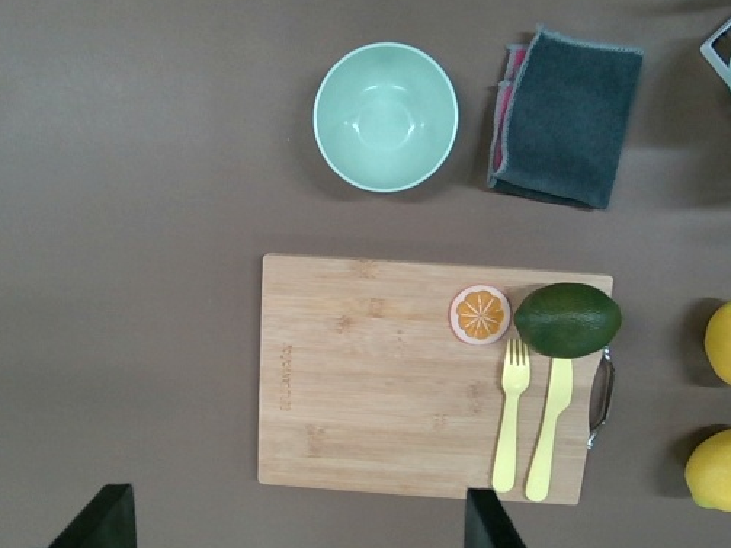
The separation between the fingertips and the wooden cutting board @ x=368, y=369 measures 38.7 cm.
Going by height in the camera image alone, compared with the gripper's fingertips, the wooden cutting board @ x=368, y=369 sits higher.
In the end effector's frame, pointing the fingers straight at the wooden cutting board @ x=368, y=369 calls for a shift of 4.0 cm right and 5.5 cm down.
